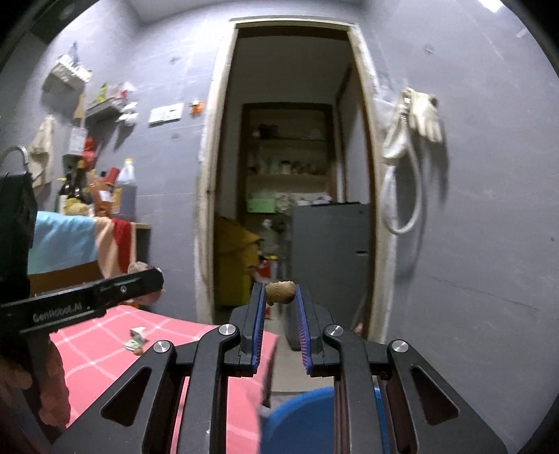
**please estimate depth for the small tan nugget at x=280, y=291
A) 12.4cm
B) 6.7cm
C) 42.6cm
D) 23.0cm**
A) 12.4cm

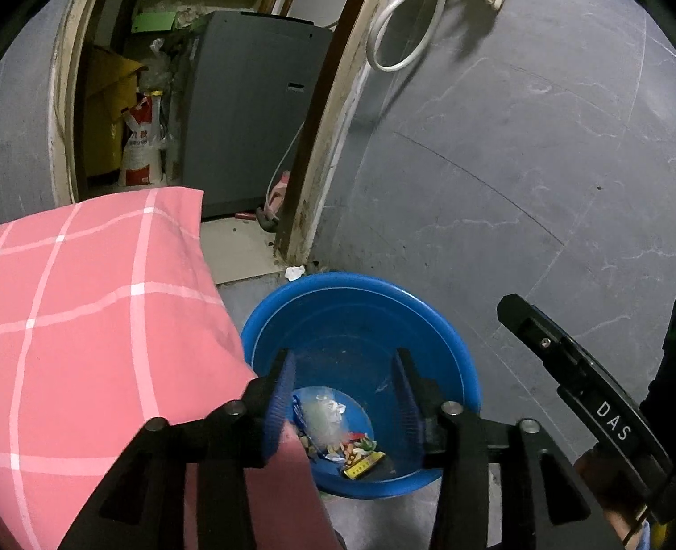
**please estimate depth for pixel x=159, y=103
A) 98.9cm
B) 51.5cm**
A) 98.9cm

